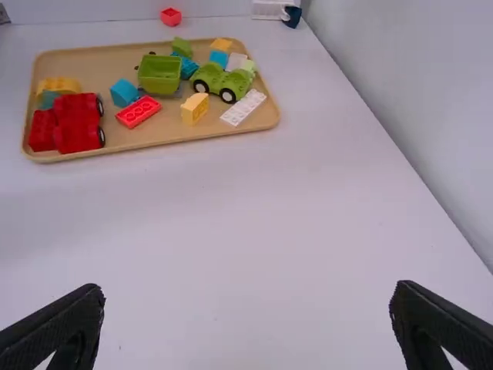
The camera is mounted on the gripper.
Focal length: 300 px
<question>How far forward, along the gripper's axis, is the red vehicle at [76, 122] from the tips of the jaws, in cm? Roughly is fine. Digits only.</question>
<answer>34</answer>
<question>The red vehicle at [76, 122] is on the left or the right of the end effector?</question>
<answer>left</answer>
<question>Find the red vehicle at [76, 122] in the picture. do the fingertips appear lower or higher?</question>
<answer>lower</answer>
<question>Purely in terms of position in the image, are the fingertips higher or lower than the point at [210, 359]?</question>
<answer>higher</answer>
